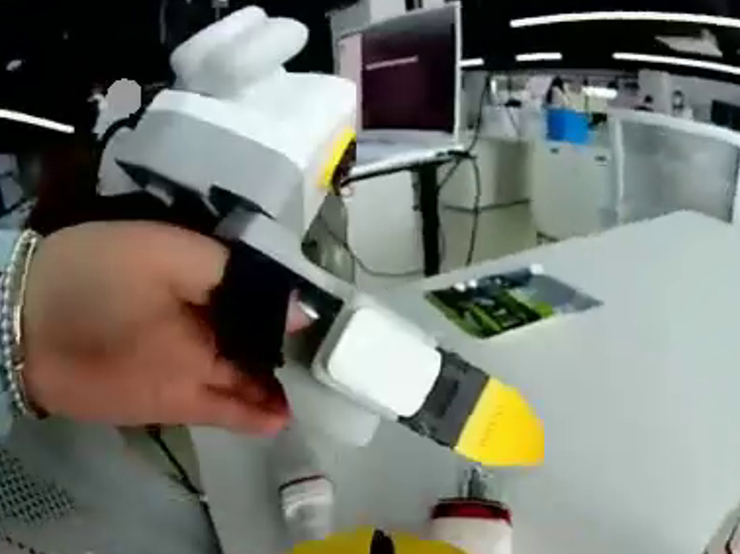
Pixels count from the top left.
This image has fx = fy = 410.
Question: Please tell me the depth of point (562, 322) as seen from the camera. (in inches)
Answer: Roughly 14.3 in.

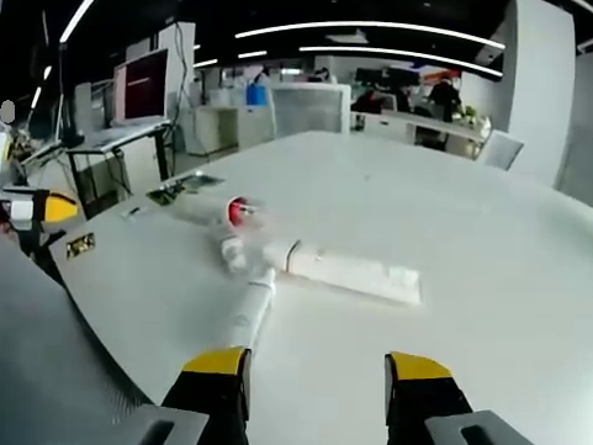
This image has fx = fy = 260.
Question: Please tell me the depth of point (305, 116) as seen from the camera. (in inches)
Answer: Roughly 51.7 in.

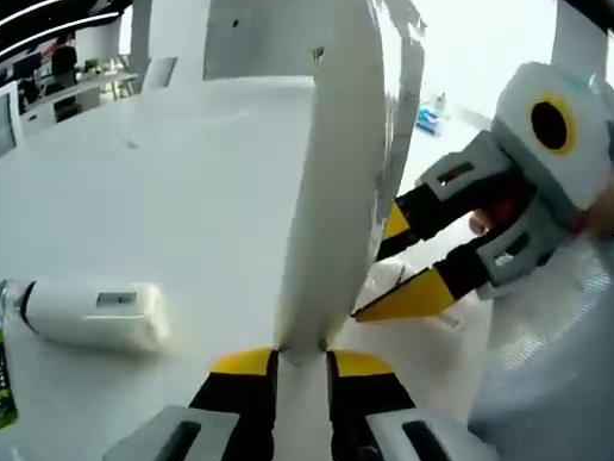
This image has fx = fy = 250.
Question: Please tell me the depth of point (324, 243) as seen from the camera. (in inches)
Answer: Roughly 2.7 in.

